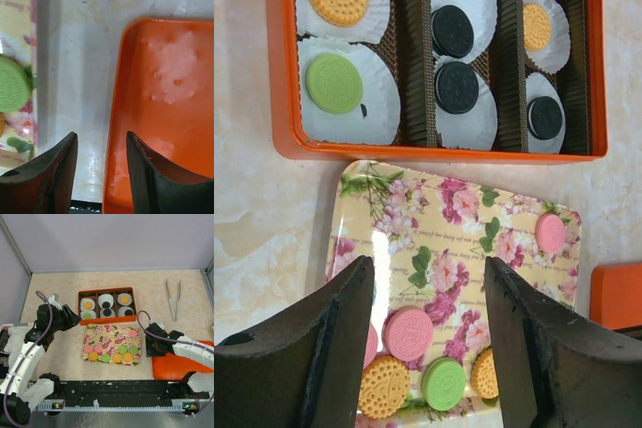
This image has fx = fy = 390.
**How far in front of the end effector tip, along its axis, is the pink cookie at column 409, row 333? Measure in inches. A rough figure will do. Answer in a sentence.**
For the fingertips to be even with the pink cookie at column 409, row 333, the arm must advance 2 inches.

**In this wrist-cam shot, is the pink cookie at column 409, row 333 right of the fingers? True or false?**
False

